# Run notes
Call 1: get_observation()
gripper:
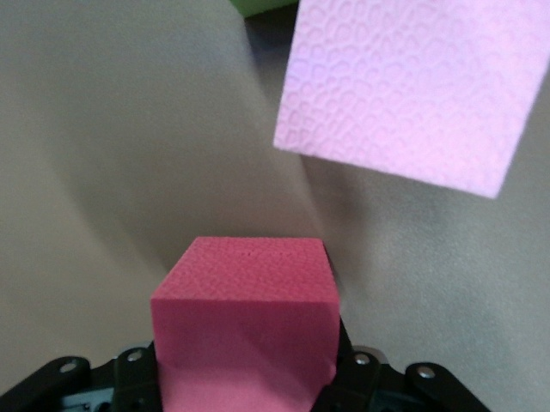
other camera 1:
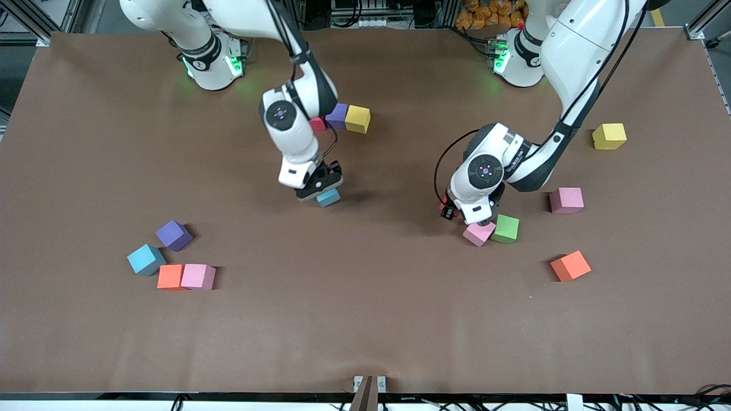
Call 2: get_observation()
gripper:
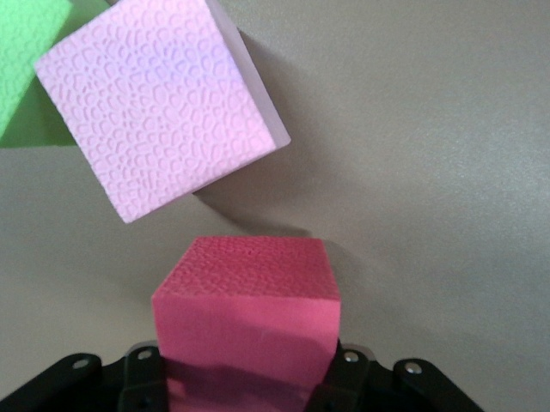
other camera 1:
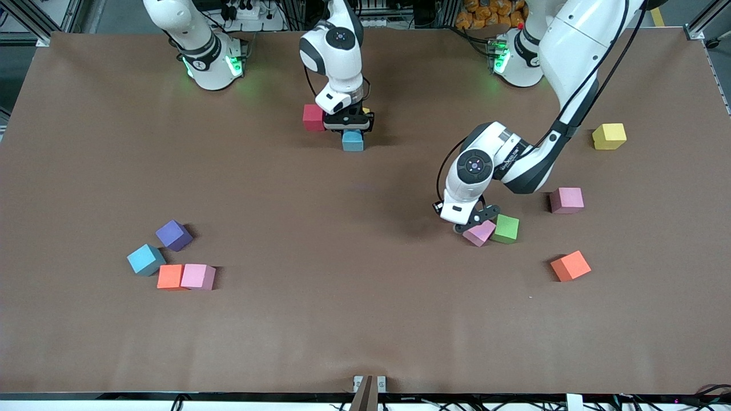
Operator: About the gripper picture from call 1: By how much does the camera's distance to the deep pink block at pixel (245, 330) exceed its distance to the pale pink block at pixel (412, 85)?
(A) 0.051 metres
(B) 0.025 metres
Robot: (B)
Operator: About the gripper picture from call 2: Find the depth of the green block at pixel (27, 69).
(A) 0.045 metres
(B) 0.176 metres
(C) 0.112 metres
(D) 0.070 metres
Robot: (C)
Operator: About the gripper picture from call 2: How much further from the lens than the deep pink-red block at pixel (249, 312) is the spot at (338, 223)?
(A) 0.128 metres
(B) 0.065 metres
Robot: (B)
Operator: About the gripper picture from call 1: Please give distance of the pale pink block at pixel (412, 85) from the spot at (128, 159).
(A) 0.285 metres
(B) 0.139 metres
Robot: (B)
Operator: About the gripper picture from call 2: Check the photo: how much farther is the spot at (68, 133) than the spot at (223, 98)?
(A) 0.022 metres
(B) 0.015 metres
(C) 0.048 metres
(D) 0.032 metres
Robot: (C)
